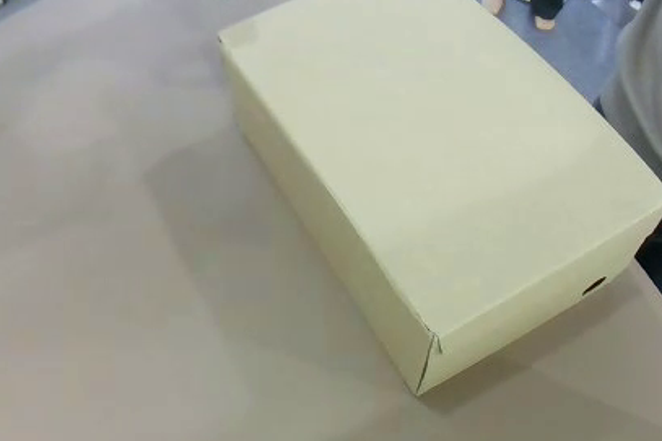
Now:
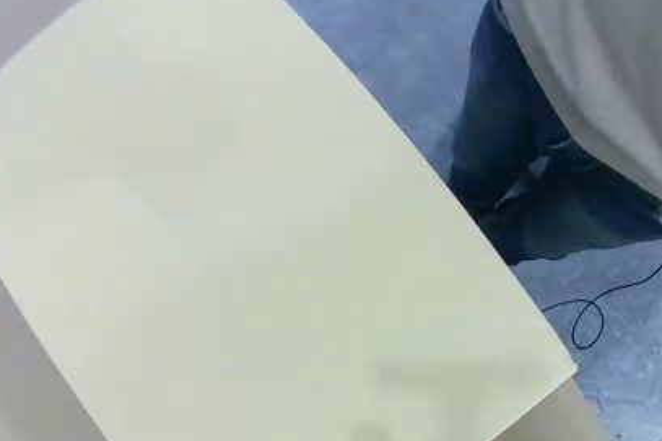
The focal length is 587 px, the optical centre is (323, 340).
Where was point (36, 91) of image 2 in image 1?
[312, 20]
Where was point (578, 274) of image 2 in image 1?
hidden
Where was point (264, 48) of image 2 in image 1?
[465, 22]
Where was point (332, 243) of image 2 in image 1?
[511, 112]
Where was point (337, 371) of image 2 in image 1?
[517, 176]
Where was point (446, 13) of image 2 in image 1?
hidden
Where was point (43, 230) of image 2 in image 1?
[311, 85]
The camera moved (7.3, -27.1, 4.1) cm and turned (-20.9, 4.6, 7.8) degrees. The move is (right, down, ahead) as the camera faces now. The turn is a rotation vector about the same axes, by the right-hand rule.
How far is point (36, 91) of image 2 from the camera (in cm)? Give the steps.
Match in image 1: (312, 20)
Lens distortion: too large to triangulate
Depth ≈ 28.2 cm
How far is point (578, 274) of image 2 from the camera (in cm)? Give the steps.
Match in image 1: hidden, so can't triangulate
Depth ≈ 126.8 cm
